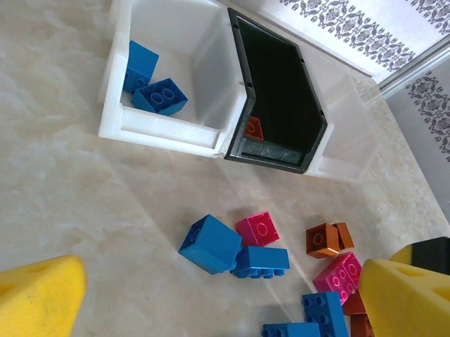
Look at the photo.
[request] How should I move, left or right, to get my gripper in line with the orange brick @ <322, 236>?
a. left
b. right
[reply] b.
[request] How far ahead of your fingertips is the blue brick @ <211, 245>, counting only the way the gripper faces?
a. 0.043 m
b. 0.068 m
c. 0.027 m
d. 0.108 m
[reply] d.
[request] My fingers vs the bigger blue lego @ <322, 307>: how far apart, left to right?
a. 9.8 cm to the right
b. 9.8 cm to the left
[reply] a.
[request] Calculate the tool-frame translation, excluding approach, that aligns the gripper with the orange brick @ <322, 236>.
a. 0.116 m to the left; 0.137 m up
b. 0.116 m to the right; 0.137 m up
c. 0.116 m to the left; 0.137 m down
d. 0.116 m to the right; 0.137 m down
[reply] d.
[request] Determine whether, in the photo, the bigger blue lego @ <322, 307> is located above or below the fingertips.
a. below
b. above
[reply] a.
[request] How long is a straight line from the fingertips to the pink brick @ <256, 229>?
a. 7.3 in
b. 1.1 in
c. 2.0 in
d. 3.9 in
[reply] a.
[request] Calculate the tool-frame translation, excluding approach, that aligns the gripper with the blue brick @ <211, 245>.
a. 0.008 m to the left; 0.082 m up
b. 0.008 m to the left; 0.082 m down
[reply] b.
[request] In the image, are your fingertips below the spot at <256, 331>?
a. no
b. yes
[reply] a.
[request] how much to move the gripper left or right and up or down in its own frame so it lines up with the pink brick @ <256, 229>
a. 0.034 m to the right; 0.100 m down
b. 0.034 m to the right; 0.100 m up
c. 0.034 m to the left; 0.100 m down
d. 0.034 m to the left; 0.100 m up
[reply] a.
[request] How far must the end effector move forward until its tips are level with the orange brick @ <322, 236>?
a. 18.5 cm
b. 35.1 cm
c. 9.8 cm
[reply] a.
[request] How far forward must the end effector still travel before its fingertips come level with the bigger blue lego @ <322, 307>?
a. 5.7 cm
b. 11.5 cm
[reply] b.
